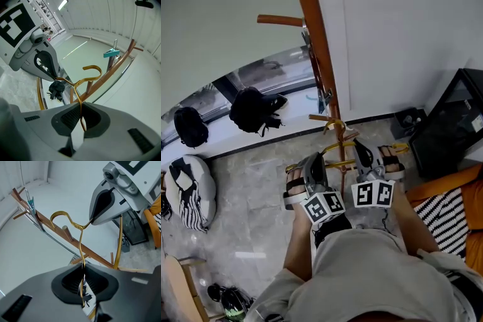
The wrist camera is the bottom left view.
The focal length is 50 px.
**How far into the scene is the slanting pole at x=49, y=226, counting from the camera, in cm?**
21.5 centimetres

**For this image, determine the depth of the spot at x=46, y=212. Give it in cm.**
75.2 centimetres

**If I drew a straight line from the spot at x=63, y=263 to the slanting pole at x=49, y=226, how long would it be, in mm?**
832 millimetres

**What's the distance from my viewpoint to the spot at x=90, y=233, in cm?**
98.4 centimetres

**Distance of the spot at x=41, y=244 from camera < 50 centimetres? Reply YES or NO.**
NO

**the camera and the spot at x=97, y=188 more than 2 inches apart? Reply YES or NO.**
YES

